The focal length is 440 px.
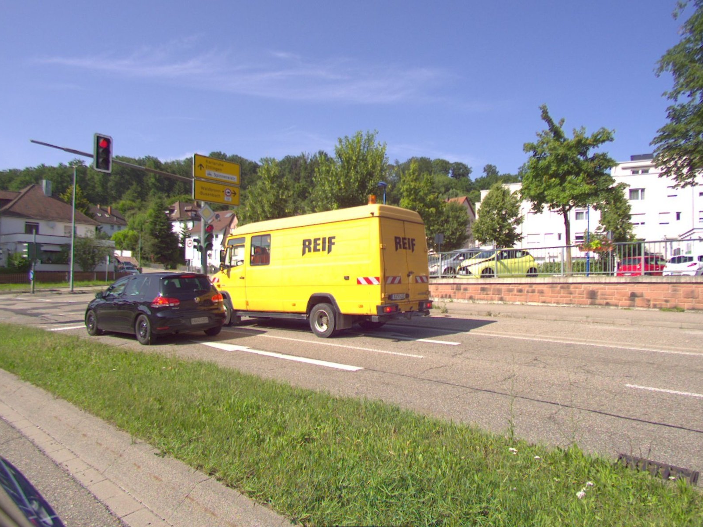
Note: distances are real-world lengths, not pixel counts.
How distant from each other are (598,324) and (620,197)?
25.4 feet

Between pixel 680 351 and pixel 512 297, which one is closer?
pixel 680 351

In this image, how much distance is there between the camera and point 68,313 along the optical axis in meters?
17.4

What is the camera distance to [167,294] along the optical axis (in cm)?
882

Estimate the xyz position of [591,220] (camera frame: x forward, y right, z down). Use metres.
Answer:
(51.98, 28.84, -5.03)

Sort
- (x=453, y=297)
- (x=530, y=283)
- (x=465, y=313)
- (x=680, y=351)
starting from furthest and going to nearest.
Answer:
(x=453, y=297) > (x=530, y=283) > (x=465, y=313) > (x=680, y=351)

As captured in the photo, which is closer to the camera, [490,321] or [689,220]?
[490,321]

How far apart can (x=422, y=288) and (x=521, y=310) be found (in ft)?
16.4

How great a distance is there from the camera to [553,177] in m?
15.8

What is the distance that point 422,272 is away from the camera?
32.1 feet

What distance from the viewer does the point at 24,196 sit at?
54738 millimetres

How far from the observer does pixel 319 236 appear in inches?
384

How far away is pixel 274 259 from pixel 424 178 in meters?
18.5

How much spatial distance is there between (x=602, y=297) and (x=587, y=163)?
4.98 meters

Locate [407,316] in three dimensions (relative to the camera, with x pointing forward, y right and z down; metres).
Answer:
(9.34, 1.20, 1.11)

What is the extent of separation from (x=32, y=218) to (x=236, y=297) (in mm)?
54067

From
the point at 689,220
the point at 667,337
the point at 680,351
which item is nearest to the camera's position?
the point at 680,351

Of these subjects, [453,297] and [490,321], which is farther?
[453,297]

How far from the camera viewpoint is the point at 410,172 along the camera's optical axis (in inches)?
1037

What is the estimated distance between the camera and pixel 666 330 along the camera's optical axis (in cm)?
926

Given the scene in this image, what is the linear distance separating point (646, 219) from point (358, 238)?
50625mm

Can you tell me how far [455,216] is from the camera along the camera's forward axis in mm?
50526

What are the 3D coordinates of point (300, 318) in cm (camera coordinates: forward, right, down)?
(1004, -116, 122)
